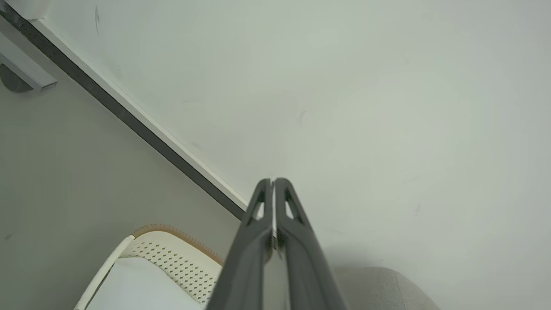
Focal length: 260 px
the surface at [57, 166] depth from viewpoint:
480 millimeters
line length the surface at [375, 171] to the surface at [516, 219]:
427 millimeters
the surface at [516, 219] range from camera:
685 millimeters
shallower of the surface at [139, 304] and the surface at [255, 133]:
the surface at [139, 304]
